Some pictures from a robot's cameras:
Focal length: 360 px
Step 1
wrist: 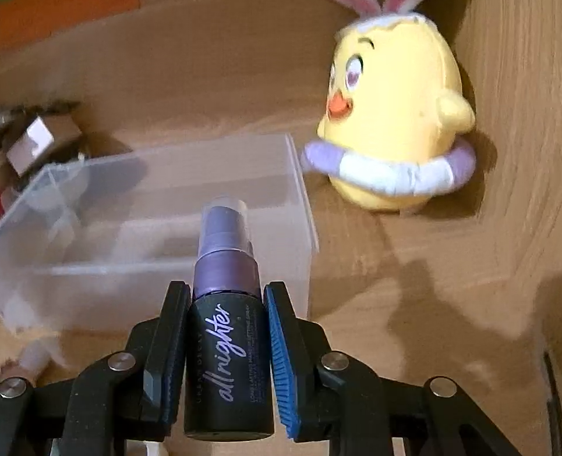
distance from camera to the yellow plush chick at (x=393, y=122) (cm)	26
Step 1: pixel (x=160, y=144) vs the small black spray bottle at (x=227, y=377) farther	pixel (x=160, y=144)
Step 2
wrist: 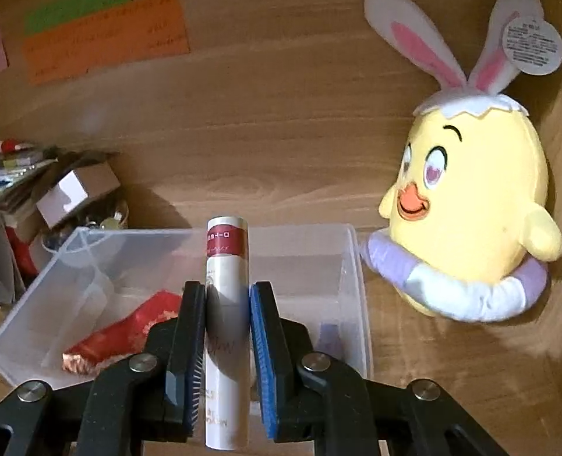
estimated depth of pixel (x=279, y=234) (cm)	30
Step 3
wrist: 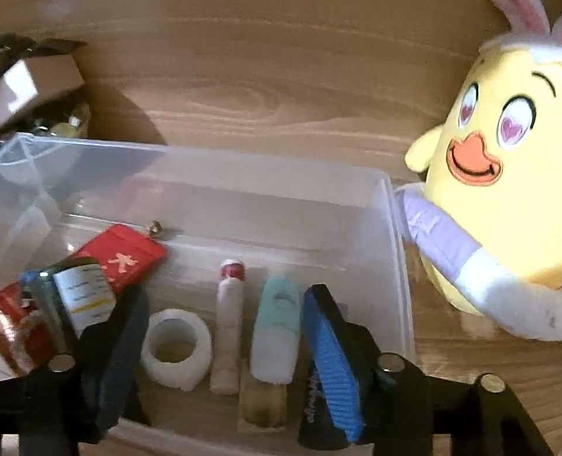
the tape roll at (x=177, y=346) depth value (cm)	18
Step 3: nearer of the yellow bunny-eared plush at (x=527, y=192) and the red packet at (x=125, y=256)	yellow bunny-eared plush
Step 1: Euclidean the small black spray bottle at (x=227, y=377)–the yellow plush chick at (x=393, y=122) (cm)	23
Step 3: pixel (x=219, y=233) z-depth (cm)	25
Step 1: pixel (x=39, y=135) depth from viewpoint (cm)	33
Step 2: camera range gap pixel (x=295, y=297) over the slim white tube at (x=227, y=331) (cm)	22
